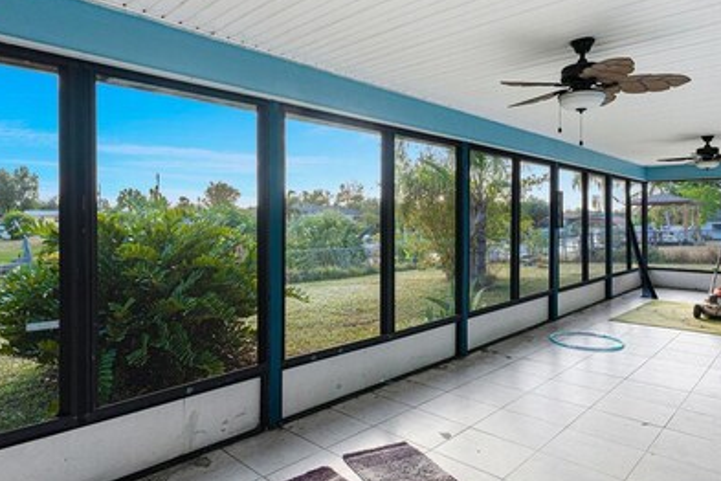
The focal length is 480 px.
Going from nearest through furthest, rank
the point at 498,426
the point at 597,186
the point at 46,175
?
1. the point at 46,175
2. the point at 498,426
3. the point at 597,186

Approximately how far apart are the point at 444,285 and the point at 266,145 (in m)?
2.77

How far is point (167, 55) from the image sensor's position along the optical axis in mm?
2742

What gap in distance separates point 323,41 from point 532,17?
1.25m

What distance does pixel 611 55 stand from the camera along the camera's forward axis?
337cm

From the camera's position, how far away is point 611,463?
3.11 meters

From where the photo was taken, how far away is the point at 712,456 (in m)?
3.23

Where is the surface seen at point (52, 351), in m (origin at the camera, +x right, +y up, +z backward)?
(-1.71, -0.61, -2.58)

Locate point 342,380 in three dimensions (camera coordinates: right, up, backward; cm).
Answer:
(-17, -113, -398)

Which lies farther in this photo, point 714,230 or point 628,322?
point 714,230

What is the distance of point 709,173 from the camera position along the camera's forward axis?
388 inches

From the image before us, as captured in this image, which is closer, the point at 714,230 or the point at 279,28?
the point at 279,28

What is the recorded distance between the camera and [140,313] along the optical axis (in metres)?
2.98

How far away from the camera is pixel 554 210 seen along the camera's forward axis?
23.1 feet

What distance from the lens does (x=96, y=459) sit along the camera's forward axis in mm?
2610

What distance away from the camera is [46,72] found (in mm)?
2424

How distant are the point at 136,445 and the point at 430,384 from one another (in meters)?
2.54

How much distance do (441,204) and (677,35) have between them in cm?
264

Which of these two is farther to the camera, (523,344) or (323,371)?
(523,344)

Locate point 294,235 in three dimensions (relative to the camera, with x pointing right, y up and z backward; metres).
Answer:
(-0.53, 0.04, -3.75)

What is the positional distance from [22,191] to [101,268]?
0.61 m

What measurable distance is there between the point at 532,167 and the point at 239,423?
5.18m

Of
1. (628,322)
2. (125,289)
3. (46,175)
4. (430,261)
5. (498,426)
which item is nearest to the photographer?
(46,175)
